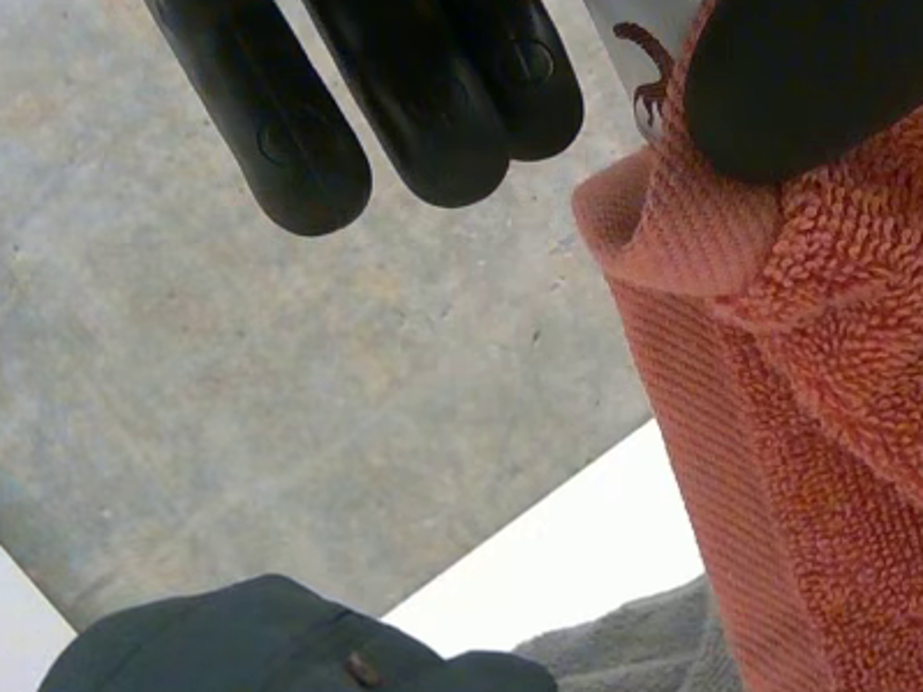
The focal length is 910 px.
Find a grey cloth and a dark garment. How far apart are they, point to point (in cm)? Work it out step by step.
Grey cloth: pixel (648, 674), depth ≈ 34.0 cm
Dark garment: pixel (253, 670), depth ≈ 32.5 cm
Gap in the image plane ≈ 14.4 cm
Depth gap = 34.0 - 32.5 = 1.5 cm
Straight-line distance = √(gap in the image plane² + depth gap²) = √(14.4² + 1.5²) = 14.5 cm
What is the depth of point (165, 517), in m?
0.61
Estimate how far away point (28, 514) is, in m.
0.59
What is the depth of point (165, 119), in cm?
58.3
